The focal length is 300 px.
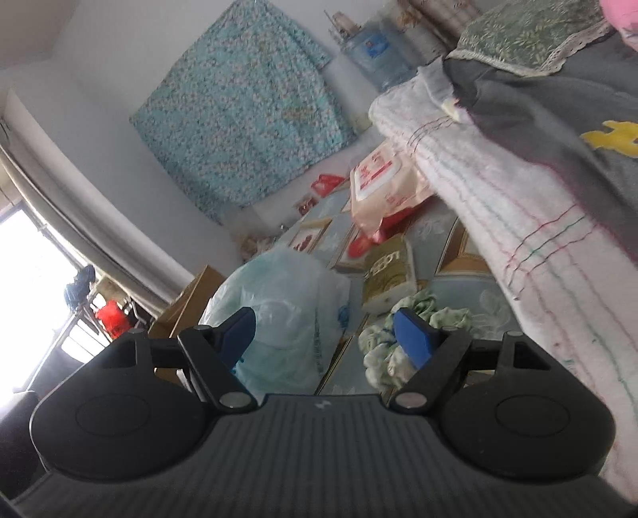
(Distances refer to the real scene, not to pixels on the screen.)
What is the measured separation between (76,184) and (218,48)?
52.16 inches

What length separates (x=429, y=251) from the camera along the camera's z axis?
255 millimetres

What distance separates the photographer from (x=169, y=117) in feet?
5.852

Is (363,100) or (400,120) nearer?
(400,120)

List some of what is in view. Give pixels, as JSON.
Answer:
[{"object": "cardboard box", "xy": [187, 303]}]

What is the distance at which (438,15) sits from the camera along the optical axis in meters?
1.157

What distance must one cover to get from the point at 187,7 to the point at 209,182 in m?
1.307

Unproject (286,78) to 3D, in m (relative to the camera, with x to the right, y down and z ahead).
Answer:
(-0.233, -1.011, 1.617)

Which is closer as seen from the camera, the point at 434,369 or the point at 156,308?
the point at 434,369

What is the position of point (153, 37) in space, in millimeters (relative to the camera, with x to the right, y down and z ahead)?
(-1205, -1456, 1459)

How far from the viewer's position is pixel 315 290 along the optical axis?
10.99 inches

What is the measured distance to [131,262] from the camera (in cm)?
173.8

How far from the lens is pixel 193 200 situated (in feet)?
6.630

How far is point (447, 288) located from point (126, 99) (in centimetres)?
249.6

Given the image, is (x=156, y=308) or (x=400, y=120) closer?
(x=400, y=120)

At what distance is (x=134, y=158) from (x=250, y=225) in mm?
1033

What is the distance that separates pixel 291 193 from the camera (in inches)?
80.13

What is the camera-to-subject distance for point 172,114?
5.822 ft
